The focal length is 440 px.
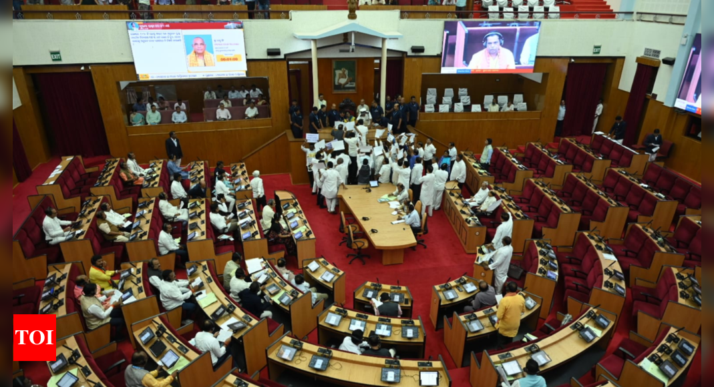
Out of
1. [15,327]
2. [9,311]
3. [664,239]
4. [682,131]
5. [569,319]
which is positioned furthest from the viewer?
[682,131]

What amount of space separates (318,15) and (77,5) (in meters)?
7.48

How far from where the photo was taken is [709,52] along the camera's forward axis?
1.30 m

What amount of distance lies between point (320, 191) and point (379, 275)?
12.0 ft

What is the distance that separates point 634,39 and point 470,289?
13.2 m

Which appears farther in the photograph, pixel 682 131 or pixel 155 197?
pixel 682 131

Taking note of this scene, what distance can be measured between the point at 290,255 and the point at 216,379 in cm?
419

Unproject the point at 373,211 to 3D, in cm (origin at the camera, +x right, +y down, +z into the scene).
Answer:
(42, 45, 1116)

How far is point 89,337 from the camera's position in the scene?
7254 mm

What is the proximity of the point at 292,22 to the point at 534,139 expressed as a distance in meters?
10.1

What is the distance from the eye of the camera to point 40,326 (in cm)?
364

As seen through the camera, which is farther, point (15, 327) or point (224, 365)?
point (224, 365)

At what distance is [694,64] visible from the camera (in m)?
12.9

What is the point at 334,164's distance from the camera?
13141 mm

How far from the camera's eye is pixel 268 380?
20.9 feet

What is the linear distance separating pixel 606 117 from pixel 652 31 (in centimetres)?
351

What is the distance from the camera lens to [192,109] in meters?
18.2

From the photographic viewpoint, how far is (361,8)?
595 inches

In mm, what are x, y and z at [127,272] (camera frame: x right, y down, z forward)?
(-4327, 1491, 8273)

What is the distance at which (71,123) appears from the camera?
14414 mm

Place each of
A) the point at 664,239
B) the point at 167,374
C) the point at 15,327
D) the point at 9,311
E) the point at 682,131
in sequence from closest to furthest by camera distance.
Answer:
the point at 9,311 < the point at 15,327 < the point at 167,374 < the point at 664,239 < the point at 682,131

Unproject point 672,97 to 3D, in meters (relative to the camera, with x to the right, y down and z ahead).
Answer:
(9.99, -3.04, 13.92)

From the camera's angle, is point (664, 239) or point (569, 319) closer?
point (569, 319)
